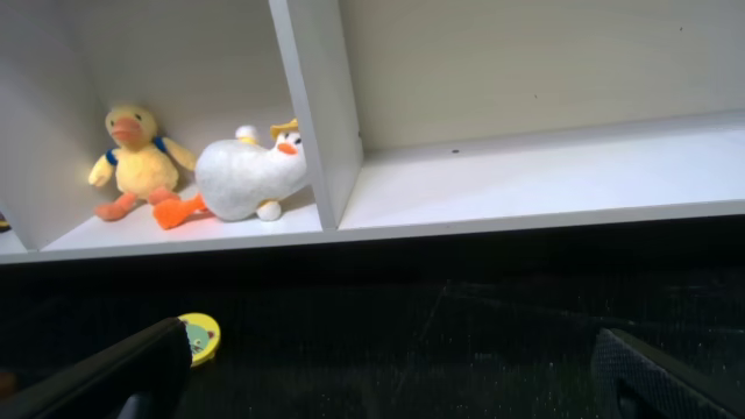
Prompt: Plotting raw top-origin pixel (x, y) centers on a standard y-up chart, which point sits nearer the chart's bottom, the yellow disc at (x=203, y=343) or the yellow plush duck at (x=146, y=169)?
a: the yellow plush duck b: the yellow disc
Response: a: the yellow plush duck

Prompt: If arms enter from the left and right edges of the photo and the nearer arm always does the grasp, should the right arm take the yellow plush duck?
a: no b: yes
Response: a: no

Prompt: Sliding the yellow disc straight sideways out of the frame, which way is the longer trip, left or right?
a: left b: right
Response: b: right

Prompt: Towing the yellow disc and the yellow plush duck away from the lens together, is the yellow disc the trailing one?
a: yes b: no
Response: a: yes

